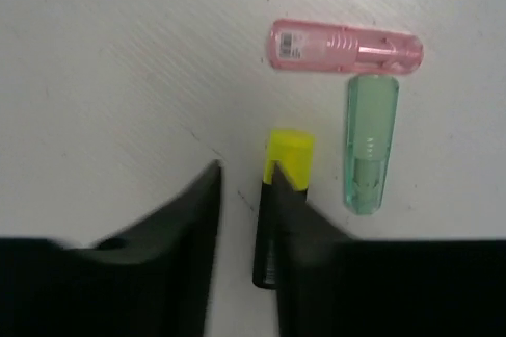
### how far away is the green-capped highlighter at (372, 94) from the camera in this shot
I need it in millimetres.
228

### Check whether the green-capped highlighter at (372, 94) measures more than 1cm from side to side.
yes

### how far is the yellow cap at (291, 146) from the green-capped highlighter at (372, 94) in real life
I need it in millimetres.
54

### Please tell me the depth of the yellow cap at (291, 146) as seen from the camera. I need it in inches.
9

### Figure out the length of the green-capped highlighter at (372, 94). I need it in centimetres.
8

